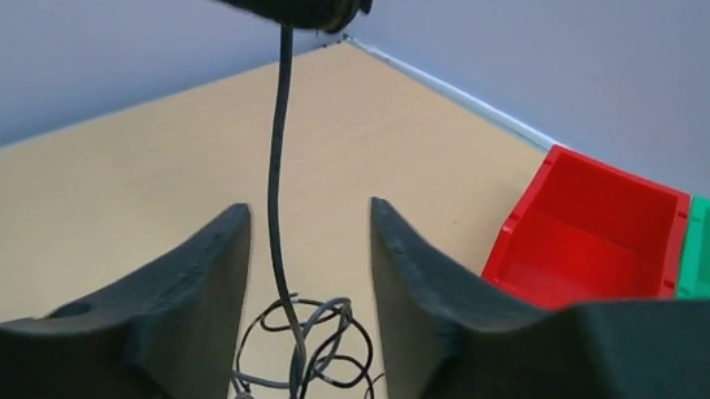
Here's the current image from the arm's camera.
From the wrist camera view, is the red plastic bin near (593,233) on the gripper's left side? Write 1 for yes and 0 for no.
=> 0
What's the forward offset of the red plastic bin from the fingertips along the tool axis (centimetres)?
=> 17.0 centimeters
